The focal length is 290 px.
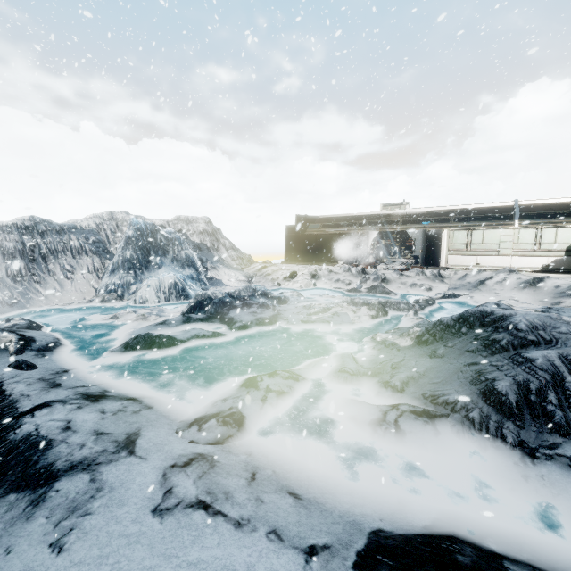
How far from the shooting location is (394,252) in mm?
30844

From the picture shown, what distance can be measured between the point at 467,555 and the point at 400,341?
6.05 meters

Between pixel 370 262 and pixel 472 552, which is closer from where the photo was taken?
pixel 472 552

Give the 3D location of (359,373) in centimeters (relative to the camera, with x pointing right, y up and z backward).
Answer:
(184, -220, -713)

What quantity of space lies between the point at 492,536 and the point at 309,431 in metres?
2.92

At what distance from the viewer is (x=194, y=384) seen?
23.6 ft

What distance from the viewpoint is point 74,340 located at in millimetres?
10523

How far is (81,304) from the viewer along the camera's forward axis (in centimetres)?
1578

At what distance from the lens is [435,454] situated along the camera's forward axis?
15.4ft

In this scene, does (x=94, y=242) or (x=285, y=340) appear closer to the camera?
(x=285, y=340)

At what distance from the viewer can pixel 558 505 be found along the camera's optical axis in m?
3.77

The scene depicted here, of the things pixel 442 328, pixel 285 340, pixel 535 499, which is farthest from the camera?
pixel 285 340

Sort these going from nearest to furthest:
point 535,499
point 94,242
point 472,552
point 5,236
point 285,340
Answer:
point 472,552, point 535,499, point 285,340, point 5,236, point 94,242

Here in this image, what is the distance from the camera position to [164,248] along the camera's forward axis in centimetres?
2177

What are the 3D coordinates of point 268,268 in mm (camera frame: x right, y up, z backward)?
(-1409, 1409, -24375)

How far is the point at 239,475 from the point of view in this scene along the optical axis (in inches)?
157

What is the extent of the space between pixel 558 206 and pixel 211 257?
25211mm

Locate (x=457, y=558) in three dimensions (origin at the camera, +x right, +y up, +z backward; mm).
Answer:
(1678, -2663, -2789)

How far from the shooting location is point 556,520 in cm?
364

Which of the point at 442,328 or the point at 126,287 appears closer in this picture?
the point at 442,328

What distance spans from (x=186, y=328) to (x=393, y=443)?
28.6ft

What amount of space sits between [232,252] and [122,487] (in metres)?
23.8

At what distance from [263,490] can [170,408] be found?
306 centimetres
